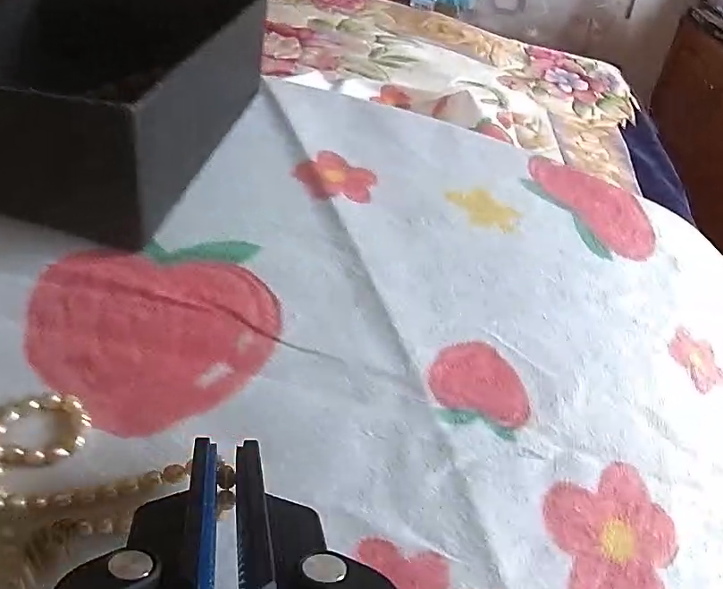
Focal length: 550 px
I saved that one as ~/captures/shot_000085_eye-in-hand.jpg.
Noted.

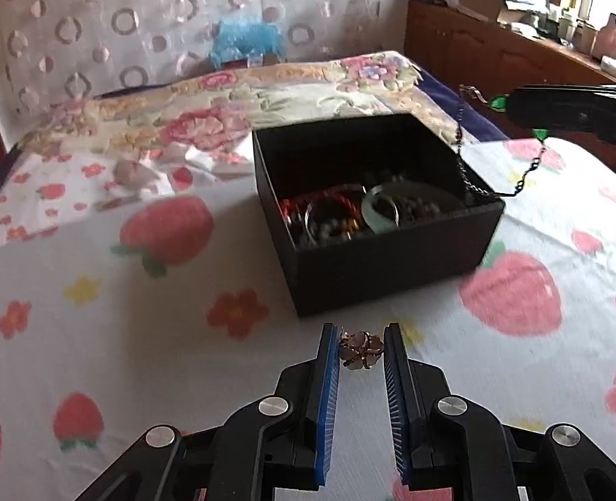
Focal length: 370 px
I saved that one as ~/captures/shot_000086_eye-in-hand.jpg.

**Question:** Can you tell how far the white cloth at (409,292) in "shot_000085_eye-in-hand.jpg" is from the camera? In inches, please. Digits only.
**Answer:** 7.4

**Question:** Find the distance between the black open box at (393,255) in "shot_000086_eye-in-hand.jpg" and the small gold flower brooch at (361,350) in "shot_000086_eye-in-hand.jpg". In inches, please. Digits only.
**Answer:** 3.0

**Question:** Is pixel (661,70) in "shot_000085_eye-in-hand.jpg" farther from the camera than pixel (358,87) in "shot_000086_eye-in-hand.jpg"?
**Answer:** yes

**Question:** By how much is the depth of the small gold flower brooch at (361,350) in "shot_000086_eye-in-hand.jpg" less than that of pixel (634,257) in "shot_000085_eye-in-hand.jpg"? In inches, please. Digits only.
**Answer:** 4.6

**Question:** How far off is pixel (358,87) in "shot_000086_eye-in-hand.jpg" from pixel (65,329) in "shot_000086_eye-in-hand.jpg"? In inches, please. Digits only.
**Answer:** 46.7

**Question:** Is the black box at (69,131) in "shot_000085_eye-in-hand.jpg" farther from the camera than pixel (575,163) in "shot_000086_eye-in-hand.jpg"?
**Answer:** no

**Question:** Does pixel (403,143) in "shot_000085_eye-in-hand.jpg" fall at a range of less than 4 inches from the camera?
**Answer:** no

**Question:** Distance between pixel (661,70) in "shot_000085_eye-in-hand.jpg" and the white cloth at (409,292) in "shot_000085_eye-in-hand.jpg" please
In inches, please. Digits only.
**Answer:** 85.2

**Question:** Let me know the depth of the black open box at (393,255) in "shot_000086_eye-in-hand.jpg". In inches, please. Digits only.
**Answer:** 7.5

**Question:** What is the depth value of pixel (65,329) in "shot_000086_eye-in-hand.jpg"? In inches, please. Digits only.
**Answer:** 7.9

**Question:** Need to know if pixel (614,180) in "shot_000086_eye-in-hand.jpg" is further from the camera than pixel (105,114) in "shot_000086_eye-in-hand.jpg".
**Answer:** no

